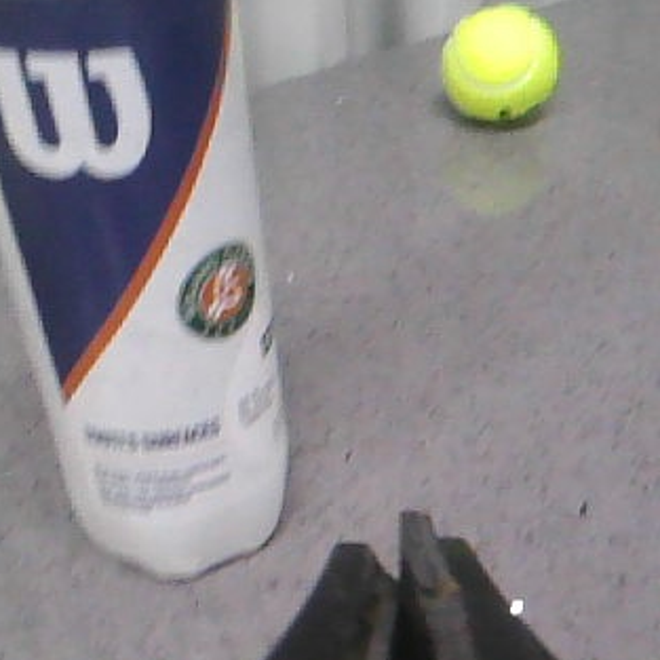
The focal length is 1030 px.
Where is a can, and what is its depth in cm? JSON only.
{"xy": [85, 30], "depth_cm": 21.4}
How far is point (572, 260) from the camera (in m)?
0.493
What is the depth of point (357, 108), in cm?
62.9
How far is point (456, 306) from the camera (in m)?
0.467
